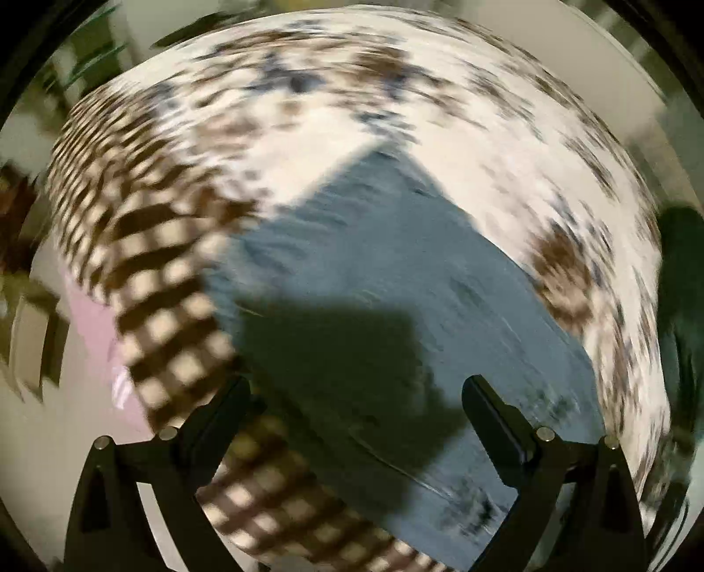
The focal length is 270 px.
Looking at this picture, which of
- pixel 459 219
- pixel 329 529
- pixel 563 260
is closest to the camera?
pixel 329 529

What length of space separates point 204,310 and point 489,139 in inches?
14.90

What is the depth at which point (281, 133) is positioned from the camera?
0.690 feet

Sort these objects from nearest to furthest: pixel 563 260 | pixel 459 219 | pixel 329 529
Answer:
pixel 329 529 < pixel 459 219 < pixel 563 260

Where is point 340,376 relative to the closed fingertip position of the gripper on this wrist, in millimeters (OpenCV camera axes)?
(-8, 11, 27)

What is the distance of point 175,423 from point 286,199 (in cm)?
17.7

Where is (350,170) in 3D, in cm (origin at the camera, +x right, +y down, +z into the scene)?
(-0.3, -9.1, 17.8)

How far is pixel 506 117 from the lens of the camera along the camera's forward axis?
325 millimetres

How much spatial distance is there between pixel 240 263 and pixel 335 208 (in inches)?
2.77

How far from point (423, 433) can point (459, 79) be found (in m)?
0.514

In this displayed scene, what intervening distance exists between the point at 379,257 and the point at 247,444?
14.9 centimetres

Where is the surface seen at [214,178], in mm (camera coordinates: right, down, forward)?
(-112, -97, 181)

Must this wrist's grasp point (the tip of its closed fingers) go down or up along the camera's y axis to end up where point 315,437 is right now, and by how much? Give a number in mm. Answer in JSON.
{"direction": "down", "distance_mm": 51}

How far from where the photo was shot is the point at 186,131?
0.193 m

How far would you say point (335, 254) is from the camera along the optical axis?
0.543 feet

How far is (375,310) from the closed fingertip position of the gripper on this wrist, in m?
0.048

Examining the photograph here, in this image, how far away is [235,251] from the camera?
0.154m

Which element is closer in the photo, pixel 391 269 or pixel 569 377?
pixel 391 269

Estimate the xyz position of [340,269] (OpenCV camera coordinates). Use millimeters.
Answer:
(-9, -18, 164)

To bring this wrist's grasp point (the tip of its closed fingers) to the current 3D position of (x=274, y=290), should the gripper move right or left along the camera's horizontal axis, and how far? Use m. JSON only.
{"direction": "left", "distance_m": 0.047}

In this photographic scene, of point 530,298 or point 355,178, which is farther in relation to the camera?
point 530,298

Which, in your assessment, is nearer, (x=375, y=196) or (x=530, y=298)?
(x=375, y=196)

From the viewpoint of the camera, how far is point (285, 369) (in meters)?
0.153

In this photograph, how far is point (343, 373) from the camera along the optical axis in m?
0.158

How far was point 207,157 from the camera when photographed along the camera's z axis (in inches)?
7.33

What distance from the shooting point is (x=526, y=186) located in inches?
10.89

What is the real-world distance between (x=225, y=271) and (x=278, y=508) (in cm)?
16.1
